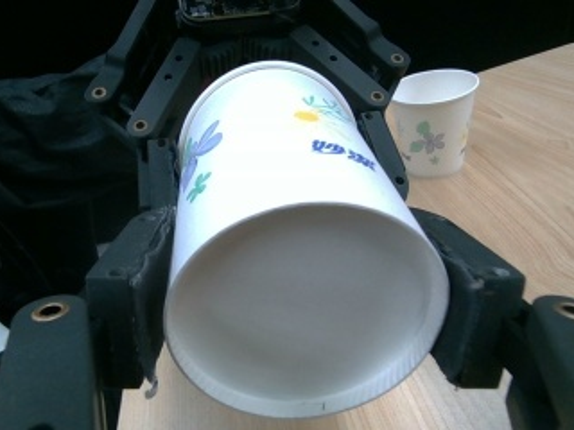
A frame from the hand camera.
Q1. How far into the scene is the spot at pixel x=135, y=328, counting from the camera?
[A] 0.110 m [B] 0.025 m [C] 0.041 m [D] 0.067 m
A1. D

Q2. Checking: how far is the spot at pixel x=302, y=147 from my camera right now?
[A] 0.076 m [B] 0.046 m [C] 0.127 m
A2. A

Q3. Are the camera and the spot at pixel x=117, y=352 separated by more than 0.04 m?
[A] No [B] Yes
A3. B

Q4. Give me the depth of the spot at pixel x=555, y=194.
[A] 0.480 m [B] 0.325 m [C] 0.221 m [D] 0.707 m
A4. B

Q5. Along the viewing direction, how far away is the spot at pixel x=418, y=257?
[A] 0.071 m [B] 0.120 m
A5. A

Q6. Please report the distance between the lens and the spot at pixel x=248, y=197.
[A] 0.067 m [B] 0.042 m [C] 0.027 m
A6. A

